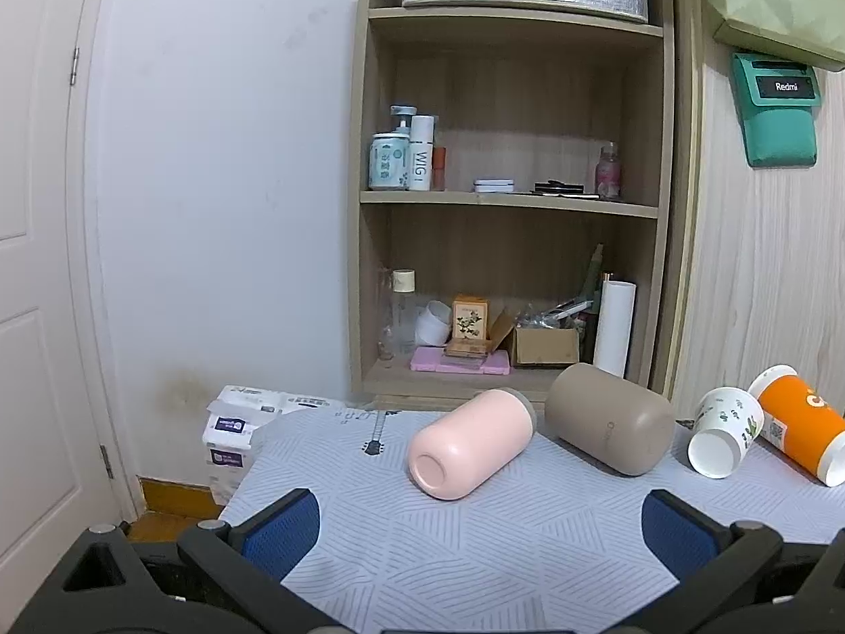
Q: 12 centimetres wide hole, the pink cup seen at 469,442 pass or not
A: Yes.
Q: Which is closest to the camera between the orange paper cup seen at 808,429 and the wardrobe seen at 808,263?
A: The orange paper cup.
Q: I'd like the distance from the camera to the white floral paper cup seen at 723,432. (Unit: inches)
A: Approx. 16.1 inches.
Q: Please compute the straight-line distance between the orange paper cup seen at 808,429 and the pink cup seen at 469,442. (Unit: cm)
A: Approx. 33.9 centimetres.
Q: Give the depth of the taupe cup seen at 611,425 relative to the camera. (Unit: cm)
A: Approx. 40.9 centimetres.
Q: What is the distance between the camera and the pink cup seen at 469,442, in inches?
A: Approx. 14.8 inches.
